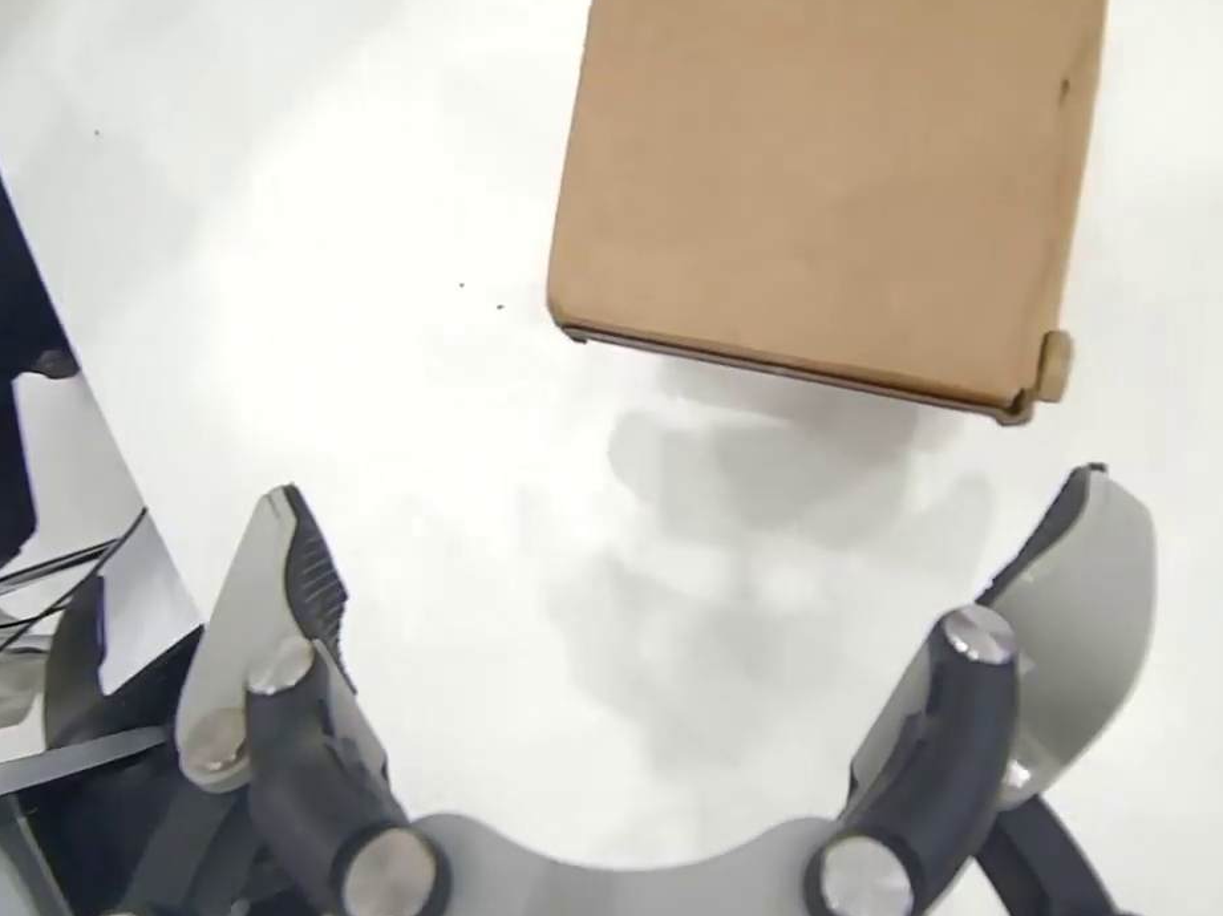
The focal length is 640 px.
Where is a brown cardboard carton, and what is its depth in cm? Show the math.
Position in the image: (839, 80)
Edge pixels: (581, 74), (1086, 144)
Size in the image = sqrt((1086 - 581)^2 + (144 - 74)^2) = 510 px
True size: about 7.9 cm
Depth = focal length * true size / size in the image = 640 * 7.9 / 510 = 9.9 cm
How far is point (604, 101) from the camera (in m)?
0.10
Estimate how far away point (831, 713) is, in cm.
18.2
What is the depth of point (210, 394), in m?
0.24
